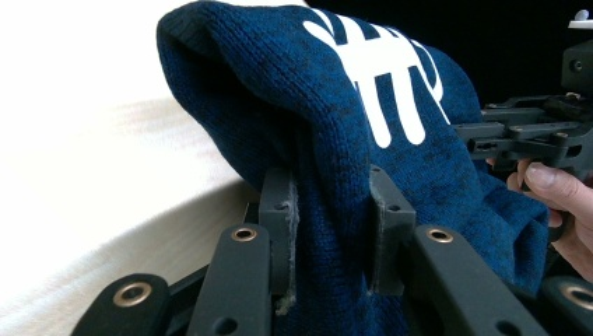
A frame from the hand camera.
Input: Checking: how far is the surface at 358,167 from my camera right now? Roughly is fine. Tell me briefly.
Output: Roughly 83 mm.
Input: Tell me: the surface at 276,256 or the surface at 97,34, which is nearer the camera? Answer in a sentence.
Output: The surface at 276,256 is nearer the lens.
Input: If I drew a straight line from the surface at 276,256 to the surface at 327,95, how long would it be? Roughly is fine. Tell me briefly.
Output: Roughly 44 mm in a straight line.
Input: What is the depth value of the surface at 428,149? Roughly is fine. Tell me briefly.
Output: Looks like 148 mm.
